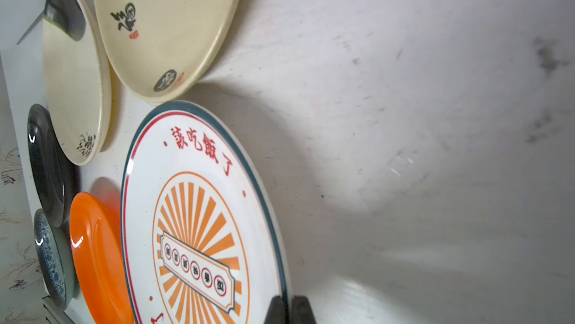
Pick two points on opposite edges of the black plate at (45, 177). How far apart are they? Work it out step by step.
Actual size ≈ 14.4 cm
Edge pixels: (35, 104), (67, 220)
Size in the image = √((67 - 35)² + (220 - 104)²) = 120 px
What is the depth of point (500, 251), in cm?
7.5
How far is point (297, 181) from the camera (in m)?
0.114
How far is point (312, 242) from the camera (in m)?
0.114
